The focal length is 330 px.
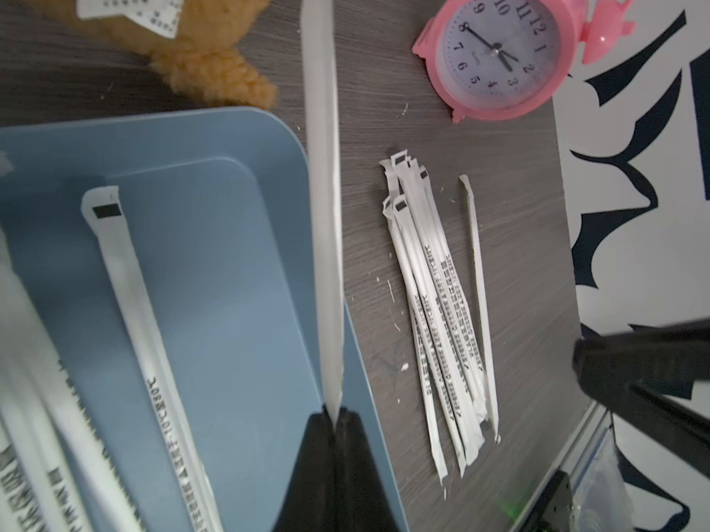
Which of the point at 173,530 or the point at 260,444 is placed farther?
the point at 260,444

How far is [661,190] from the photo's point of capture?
470 millimetres

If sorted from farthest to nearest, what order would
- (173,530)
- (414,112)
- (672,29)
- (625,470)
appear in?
1. (625,470)
2. (672,29)
3. (414,112)
4. (173,530)

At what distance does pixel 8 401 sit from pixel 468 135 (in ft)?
1.19

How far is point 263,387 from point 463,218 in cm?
23.3

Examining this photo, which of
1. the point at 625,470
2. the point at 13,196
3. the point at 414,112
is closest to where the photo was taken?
the point at 13,196

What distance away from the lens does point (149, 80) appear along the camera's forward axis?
0.462 ft

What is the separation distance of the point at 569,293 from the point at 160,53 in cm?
56.4

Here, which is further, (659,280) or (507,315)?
(659,280)

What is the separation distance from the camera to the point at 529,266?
41.7 cm

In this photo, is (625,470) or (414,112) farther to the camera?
(625,470)

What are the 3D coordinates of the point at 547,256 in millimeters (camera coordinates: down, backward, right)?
(-14, -459, 253)

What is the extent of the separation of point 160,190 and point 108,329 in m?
0.06

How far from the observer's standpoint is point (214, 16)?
10.0 centimetres

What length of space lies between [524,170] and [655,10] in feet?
0.86

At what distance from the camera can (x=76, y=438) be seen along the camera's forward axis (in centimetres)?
11.7

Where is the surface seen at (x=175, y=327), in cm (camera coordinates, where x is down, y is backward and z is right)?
(2.6, -14.4, -8.2)

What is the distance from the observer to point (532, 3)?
0.22 m

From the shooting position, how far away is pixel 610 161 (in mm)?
495

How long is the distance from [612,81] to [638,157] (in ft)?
0.35

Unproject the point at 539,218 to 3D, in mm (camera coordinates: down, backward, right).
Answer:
(-59, -443, 235)

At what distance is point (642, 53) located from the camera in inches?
17.81

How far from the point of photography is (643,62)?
1.487ft
